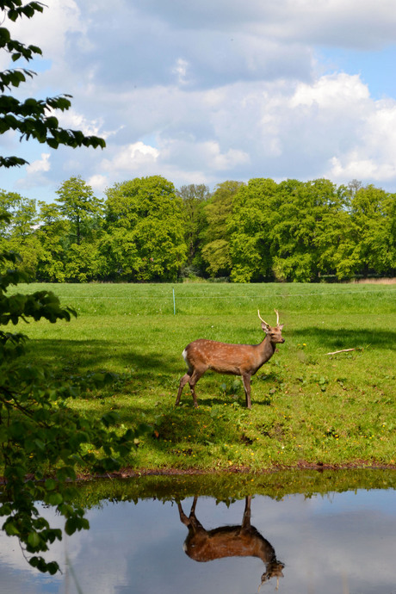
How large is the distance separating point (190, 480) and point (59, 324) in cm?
1828

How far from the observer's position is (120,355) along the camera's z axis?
1730cm

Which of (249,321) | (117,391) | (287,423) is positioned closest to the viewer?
(287,423)

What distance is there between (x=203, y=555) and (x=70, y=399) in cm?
655

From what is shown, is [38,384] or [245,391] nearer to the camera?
[38,384]

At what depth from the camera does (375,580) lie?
5988 mm

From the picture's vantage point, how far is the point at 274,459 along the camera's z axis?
10086 millimetres

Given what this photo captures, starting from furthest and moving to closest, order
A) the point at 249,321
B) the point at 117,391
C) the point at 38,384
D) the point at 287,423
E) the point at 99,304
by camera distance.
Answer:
1. the point at 99,304
2. the point at 249,321
3. the point at 117,391
4. the point at 287,423
5. the point at 38,384

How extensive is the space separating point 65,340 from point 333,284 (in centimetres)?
5733

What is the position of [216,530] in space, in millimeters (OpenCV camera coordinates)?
(212, 2680, 7223)

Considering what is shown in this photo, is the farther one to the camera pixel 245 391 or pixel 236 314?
pixel 236 314

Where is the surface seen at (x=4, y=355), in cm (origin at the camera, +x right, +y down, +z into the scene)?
(-118, 35, 383)

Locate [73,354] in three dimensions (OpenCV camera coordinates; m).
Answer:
(-3.51, 1.62, 17.78)

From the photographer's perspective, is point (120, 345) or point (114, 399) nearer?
point (114, 399)

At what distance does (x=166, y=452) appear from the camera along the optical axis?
399 inches

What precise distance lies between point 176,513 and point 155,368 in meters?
7.83

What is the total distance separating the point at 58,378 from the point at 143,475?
5327mm

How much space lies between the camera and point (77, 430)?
392 centimetres

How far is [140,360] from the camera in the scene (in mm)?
16641

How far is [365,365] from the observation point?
1597cm

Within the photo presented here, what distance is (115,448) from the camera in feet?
13.1

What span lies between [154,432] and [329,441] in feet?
9.76

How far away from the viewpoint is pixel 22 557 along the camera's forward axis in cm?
659
